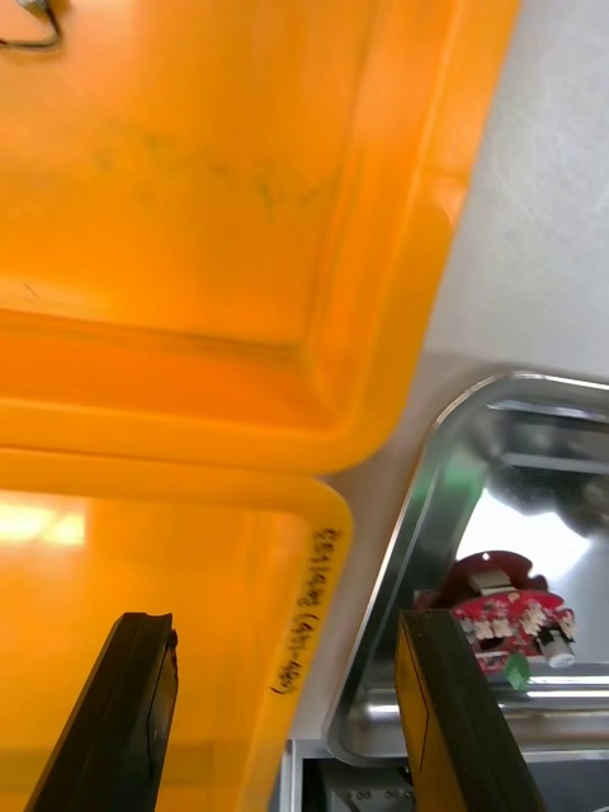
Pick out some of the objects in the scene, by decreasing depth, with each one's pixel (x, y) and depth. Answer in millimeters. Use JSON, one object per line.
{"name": "red circuit board", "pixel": [497, 626], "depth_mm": 280}
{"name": "orange plastic tray", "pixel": [246, 569], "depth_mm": 258}
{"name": "metal tray", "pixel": [518, 462], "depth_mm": 254}
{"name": "orange plastic tray", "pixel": [227, 227], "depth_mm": 188}
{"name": "black wire", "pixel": [53, 41], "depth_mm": 157}

